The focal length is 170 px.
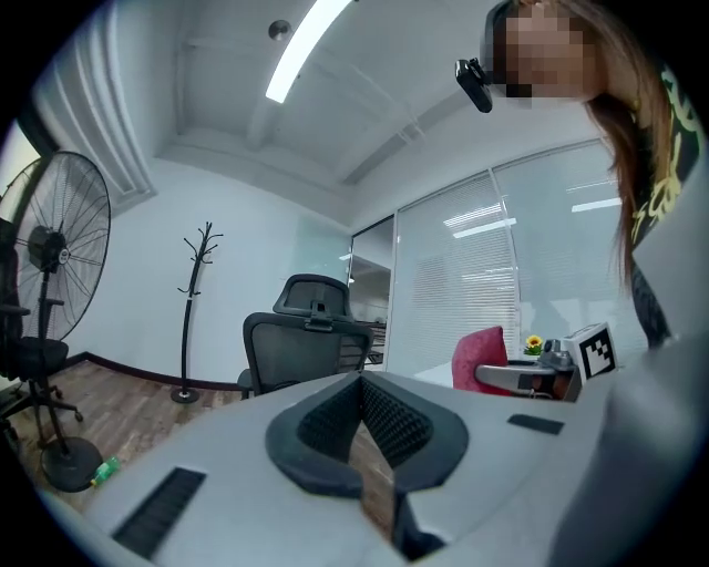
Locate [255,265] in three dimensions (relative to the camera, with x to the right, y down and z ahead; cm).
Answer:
(-116.8, -23.1, 177.1)

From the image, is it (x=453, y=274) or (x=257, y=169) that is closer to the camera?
(x=453, y=274)

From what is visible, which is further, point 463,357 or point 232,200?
point 232,200

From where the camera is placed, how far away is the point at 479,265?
1097mm

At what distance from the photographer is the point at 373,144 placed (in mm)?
1896

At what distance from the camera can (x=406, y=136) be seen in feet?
5.262

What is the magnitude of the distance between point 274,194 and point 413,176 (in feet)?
5.960

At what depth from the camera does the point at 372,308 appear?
2108 mm

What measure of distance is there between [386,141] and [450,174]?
3.545ft

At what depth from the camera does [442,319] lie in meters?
1.257

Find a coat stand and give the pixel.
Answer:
(186, 343)

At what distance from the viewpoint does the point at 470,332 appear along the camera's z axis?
41.71 inches

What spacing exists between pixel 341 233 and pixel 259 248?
48.05 inches

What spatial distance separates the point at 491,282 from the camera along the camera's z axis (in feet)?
3.307

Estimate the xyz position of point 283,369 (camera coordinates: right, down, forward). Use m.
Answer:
(-0.285, 0.331, 0.586)

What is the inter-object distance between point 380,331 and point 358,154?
251.6 centimetres

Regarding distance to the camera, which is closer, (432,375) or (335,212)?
(432,375)

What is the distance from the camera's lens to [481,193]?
3.685 ft
